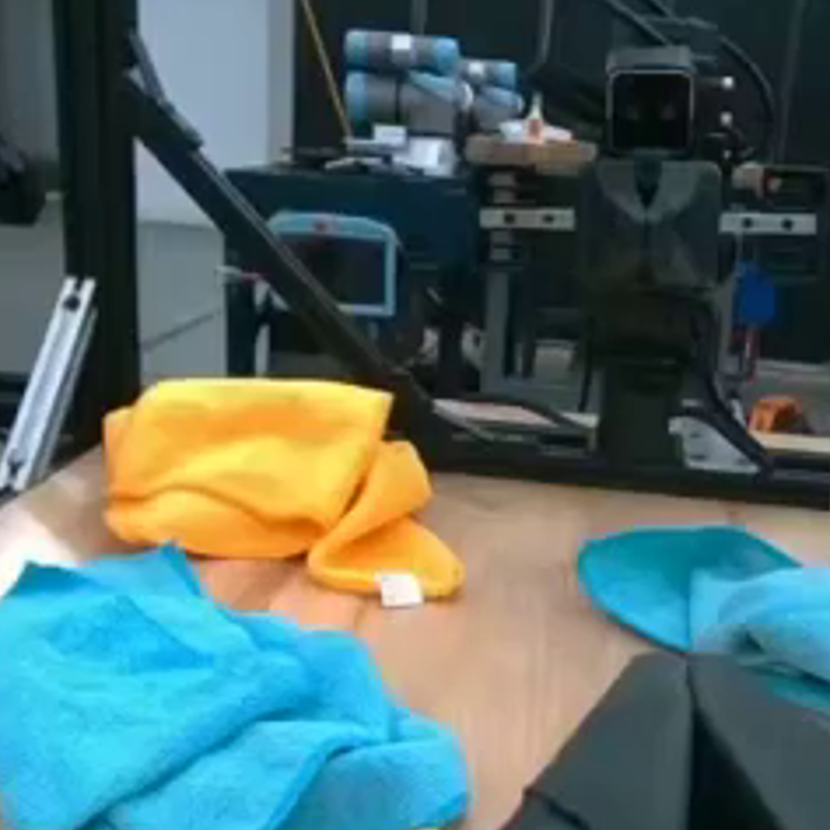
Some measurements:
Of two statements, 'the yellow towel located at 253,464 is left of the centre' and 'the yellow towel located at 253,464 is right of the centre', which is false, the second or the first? the second
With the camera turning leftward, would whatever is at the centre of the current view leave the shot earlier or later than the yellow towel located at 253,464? earlier
